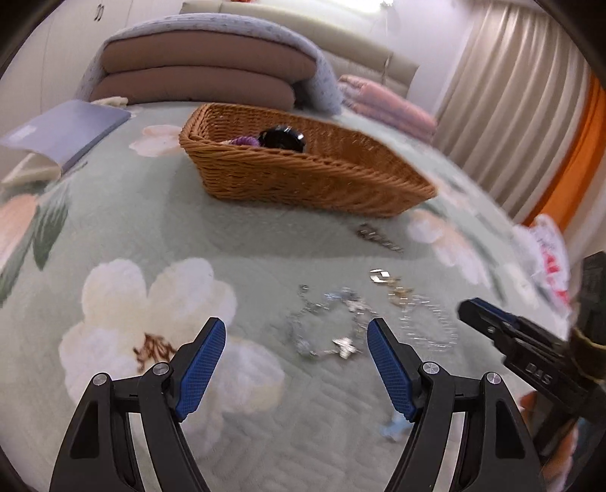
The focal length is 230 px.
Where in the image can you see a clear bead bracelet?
(427, 322)

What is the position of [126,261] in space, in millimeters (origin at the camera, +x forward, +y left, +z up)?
(138, 126, -2)

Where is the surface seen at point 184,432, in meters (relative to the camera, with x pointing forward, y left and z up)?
(0.084, 0.058, -0.088)

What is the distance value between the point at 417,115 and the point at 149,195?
1510 mm

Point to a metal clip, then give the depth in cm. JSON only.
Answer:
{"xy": [378, 237], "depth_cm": 24.3}

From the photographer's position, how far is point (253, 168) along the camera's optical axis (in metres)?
0.17

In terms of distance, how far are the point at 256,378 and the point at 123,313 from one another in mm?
92

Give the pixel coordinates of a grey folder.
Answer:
[64,133]

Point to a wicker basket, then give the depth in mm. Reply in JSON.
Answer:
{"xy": [303, 170], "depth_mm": 178}

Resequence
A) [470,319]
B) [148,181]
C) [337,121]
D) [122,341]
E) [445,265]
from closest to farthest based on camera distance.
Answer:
1. [122,341]
2. [470,319]
3. [148,181]
4. [445,265]
5. [337,121]

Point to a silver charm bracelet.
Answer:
[325, 329]

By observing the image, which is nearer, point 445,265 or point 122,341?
point 122,341

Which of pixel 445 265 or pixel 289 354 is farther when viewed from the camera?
pixel 445 265

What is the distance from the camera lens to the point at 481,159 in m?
1.31

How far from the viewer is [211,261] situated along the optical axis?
163 mm

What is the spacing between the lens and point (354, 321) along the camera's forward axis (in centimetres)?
16.2

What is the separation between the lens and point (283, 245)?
19.5cm

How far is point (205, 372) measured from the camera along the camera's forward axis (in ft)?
0.27

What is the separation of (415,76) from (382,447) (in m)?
2.48

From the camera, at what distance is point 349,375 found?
13.3cm

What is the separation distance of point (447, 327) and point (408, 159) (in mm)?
609

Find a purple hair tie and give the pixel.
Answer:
(244, 141)

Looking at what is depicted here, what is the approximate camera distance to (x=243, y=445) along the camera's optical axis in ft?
0.29
